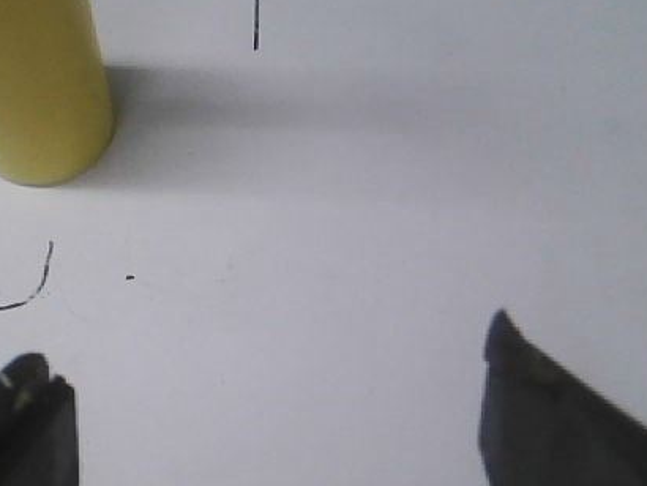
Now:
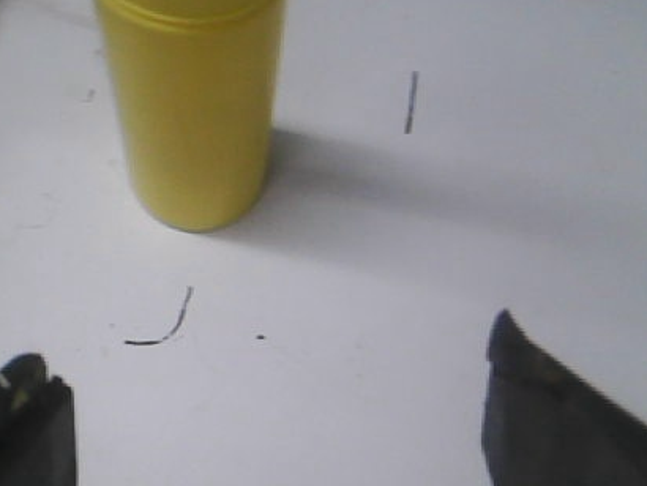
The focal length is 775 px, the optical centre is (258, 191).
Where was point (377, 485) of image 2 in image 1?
[265, 398]
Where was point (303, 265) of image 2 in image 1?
[167, 200]
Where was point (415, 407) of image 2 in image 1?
[294, 318]
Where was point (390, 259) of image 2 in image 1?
[253, 180]
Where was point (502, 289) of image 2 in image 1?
[365, 190]
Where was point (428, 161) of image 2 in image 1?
[279, 78]
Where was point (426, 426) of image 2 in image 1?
[307, 334]
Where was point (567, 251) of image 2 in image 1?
[423, 143]
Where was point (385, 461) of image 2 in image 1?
[271, 374]
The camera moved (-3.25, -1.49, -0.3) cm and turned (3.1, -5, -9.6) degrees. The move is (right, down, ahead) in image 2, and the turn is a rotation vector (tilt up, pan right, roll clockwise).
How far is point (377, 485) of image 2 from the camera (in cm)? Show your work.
Same point in image 1: (265, 398)
Lens distortion: small
Without the rotation = (265, 398) rotated by (-3.1, 5, 9.6) degrees = (294, 448)
Parallax in x = 294 - 377 = -83 px
Pixels from centre = 294 - 258 = 36 px
Depth = (focal length * move right - pixels from centre * move ahead) / parallax = (775 * (-3.25) - 36 * (-0.3)) / (-83) = (-2518.75 - (-10.8)) / (-83) = -2507.95 / (-83) = 30.2 cm
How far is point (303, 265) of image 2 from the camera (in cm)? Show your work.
Same point in image 1: (167, 200)
Lens distortion: small
Without the rotation = (167, 200) rotated by (-3.1, 5, 9.6) degrees = (231, 232)
Parallax in x = 231 - 303 = -72 px
Pixels from centre = 231 - 258 = -27 px
Depth = (focal length * move right - pixels from centre * move ahead) / parallax = (775 * (-3.25) - (-27) * (-0.3)) / (-72) = (-2518.75 - 8.1) / (-72) = -2526.85 / (-72) = 35.1 cm
